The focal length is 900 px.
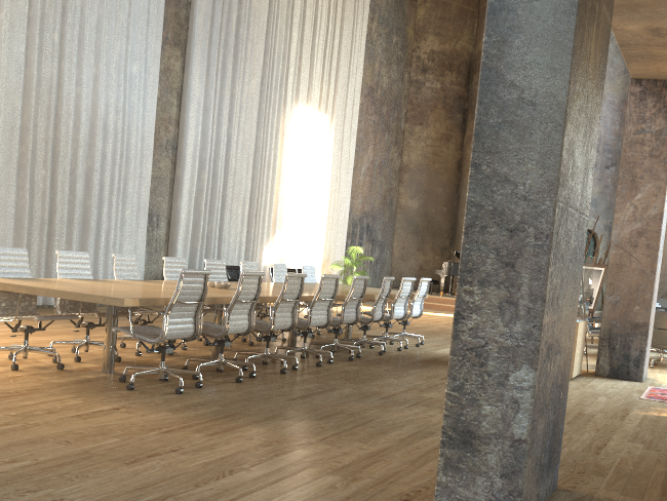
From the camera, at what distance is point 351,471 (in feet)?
17.2

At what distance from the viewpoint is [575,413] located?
825 centimetres

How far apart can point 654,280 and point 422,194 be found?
1627 centimetres

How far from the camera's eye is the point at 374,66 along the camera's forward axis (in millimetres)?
24620

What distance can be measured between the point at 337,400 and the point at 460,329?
3.50 m

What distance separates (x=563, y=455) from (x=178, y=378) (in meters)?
3.16

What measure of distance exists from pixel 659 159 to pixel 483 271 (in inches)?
309

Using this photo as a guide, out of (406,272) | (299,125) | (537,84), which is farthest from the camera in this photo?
(406,272)

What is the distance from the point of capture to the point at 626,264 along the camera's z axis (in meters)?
11.5

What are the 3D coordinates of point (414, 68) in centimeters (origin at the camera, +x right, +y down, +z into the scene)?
(242, -537, 2726)

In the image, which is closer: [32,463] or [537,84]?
[537,84]

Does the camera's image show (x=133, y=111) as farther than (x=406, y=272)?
No

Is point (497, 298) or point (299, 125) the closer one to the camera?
point (497, 298)

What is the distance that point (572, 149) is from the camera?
449 cm

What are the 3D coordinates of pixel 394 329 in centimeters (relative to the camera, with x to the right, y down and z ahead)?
(110, 141, 1610)

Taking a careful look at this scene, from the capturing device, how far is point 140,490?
4513mm

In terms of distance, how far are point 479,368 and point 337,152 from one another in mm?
18443

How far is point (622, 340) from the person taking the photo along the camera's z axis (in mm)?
11424

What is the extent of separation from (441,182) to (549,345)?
921 inches

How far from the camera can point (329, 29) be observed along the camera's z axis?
2151cm

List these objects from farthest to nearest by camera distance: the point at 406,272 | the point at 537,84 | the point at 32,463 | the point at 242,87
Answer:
the point at 406,272, the point at 242,87, the point at 32,463, the point at 537,84

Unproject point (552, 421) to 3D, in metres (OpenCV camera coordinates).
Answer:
(1.21, 0.94, 4.85)

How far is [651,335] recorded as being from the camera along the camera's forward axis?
462 inches
